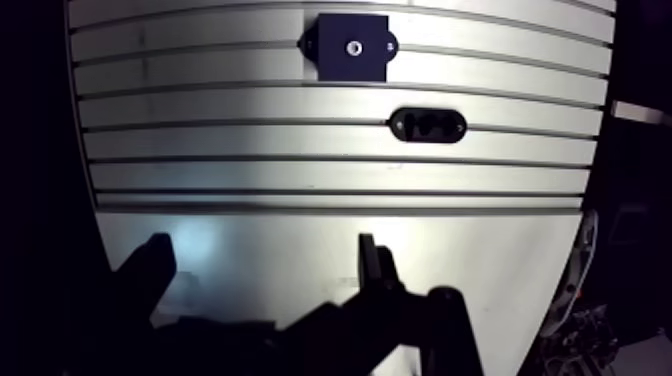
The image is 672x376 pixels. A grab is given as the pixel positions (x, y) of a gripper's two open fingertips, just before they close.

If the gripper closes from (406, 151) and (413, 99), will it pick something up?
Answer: Yes

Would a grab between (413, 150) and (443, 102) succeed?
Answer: Yes

